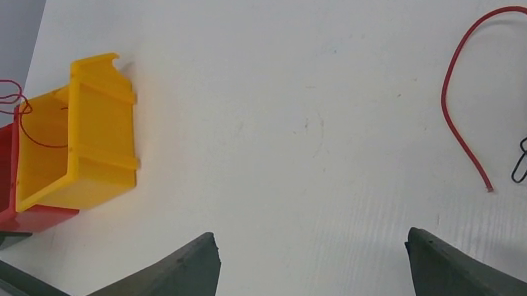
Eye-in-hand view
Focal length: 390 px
Operator: Tell me how wide the yellow bin at (83, 166) is. Report lengths in m.
Robot: 0.137 meters
